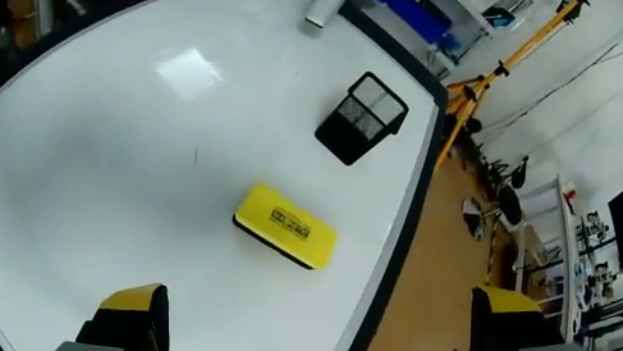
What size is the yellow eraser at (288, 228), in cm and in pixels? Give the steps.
Real span ≈ 10.4 cm
Edges: (245, 200), (329, 256)
Apparent span = sqrt((329 - 245)^2 + (256 - 200)^2) = 101 px
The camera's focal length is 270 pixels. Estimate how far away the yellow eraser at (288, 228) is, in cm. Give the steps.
Distance from the camera = focal length * real span / apparent span = 270 * 10.4 / 101 = 27.8 cm
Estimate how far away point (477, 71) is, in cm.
195.1
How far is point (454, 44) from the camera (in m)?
1.598
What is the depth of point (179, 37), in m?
0.342
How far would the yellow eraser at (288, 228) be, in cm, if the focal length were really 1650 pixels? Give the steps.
Distance from the camera = focal length * real span / apparent span = 1650 * 10.4 / 101 = 169.9 cm
